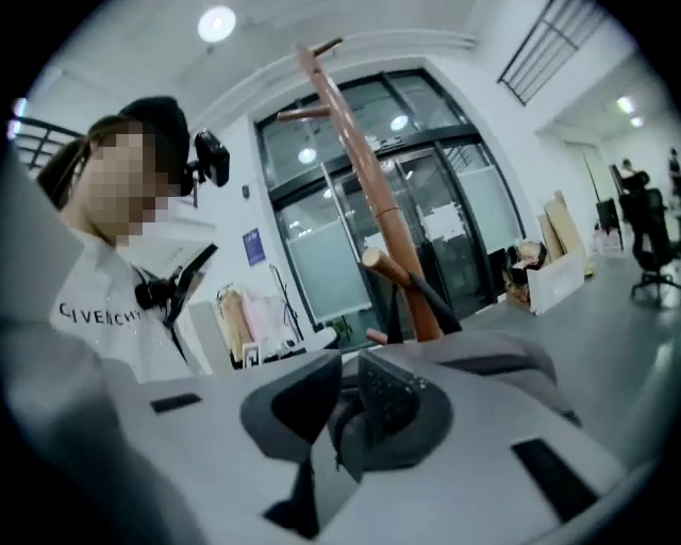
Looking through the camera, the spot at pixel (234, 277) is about 2.16 m away.
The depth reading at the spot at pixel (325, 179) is 2.21 m.
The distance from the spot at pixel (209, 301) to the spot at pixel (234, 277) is 0.75 m.
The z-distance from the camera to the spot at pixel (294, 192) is 2.30 m.
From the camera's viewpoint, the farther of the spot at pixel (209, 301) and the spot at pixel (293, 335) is the spot at pixel (209, 301).
